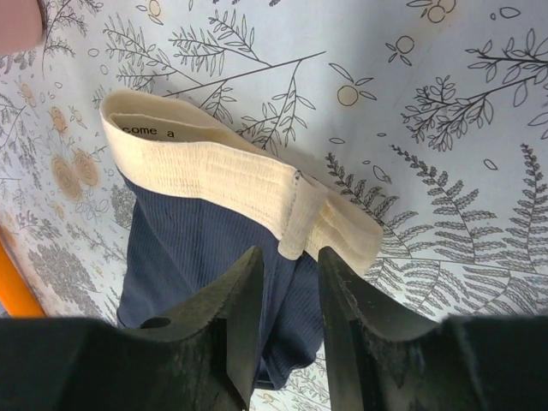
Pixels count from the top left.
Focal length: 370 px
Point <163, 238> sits 22.0 cm from the camera.
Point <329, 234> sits 15.8 cm from the camera.
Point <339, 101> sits 14.6 cm from the camera.
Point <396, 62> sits 12.7 cm from the camera.
